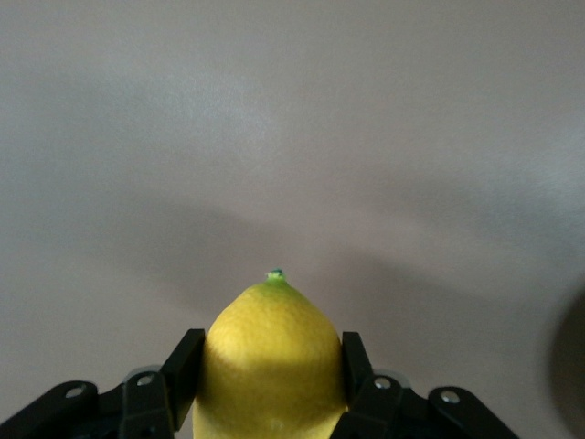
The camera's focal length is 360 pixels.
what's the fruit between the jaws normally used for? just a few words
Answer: adding sour flavor to food and drinks
Give an estimate of the distance between pixel (301,65) and pixel (284,222). I need it in mm. Digits only.
Answer: 114
What's the depth of the lemon seen at (270,351) in this frame? I need it in mm. Digits only.
Answer: 125
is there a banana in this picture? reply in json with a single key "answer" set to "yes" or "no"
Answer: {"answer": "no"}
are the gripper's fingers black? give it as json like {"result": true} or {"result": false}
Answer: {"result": true}
